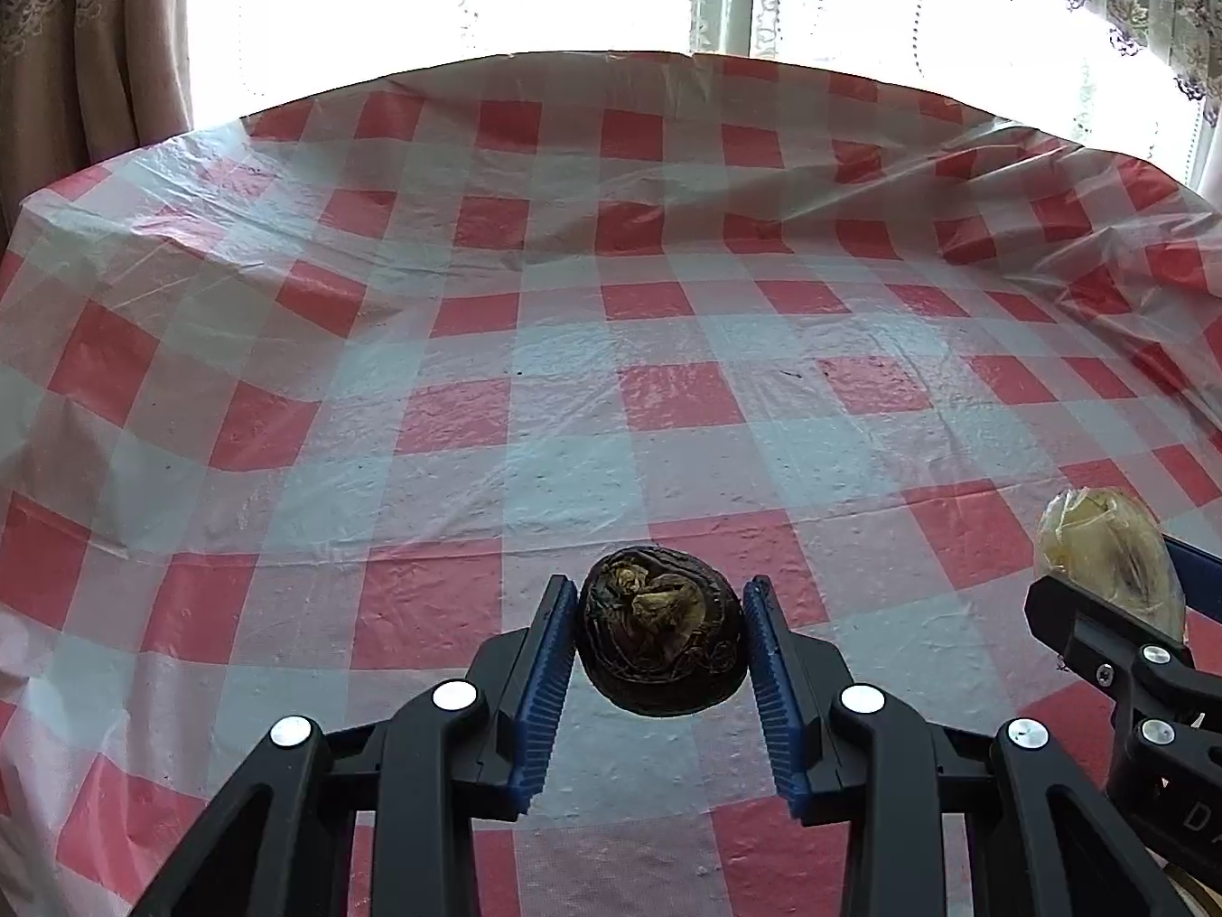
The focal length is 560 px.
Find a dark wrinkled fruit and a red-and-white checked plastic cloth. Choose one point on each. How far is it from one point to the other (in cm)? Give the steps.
Dark wrinkled fruit: at (660, 645), depth ~ 10.6 cm
Red-and-white checked plastic cloth: at (330, 372), depth ~ 28.9 cm
Gap in the image plane ~ 21.7 cm
Depth gap = 28.9 - 10.6 = 18.3 cm
Distance = sqrt(gap in the image plane**2 + depth gap**2) = sqrt(21.7**2 + 18.3**2) = 28.4 cm
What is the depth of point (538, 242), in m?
0.408
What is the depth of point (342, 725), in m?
0.145
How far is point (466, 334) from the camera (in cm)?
32.6
